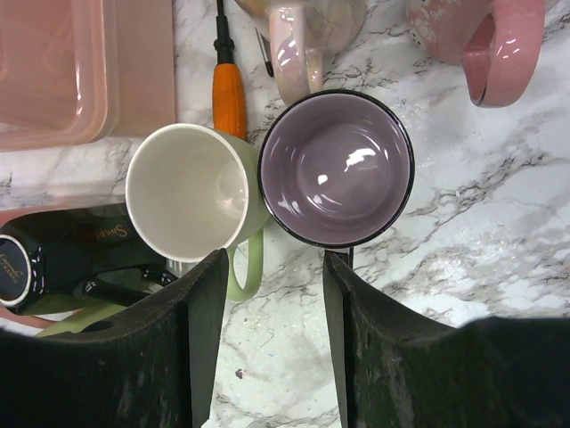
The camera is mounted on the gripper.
Operator: Estimate depth: the spot at pixel 323,345.
Robot: around 30.0 centimeters
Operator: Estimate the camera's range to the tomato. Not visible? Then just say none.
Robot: none
Operator: Looking at this photo, is the spot at pixel 354,402 or the orange-handled screwdriver farther from where the picture was taken? Not visible? Then just say none.
Robot: the orange-handled screwdriver
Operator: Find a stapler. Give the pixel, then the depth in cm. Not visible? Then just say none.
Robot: none
Operator: Give the pixel coordinates of a purple-lined mug. Not visible? Then just say none.
Robot: 337,169
Operator: What is the depth value of the glossy pink mug at pixel 298,45? Not visible? Then just say none.
Robot: around 18.4 centimeters
